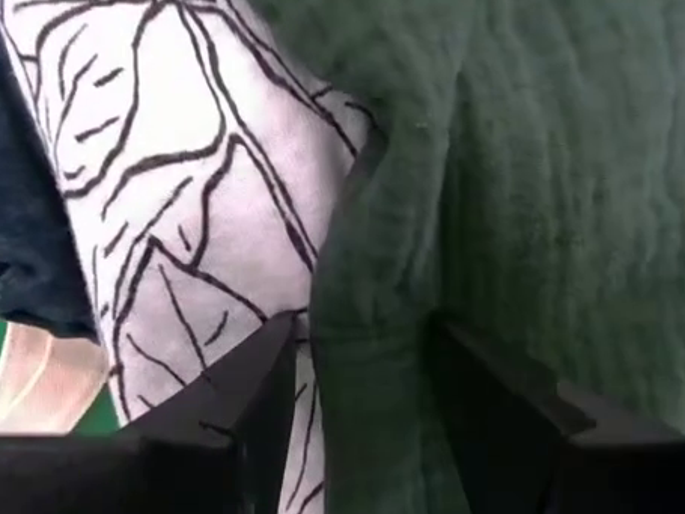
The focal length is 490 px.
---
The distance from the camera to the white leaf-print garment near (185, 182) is 9 cm.
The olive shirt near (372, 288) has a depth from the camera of 9 cm.
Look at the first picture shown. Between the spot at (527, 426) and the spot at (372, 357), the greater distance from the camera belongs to the spot at (372, 357).
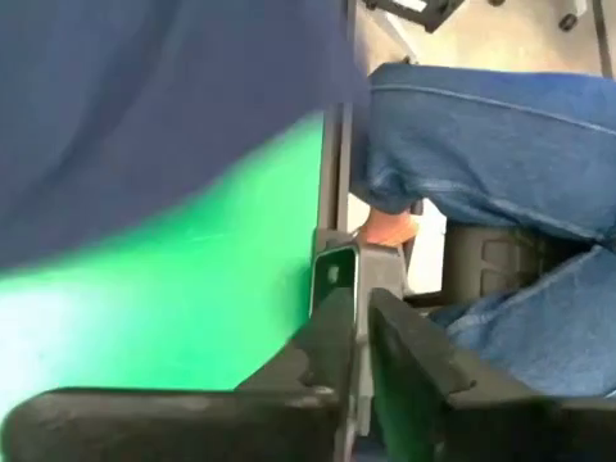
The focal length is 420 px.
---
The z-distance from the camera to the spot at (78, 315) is 19 cm.
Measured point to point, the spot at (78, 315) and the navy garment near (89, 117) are 9 cm apart.
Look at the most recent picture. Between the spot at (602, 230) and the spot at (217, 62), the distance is 50 cm.
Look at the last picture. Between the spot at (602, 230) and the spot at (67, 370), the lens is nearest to the spot at (67, 370).
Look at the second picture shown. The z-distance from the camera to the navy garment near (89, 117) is 20 cm.
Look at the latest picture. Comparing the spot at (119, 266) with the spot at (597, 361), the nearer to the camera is the spot at (119, 266).
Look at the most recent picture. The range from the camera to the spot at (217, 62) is 24 cm.
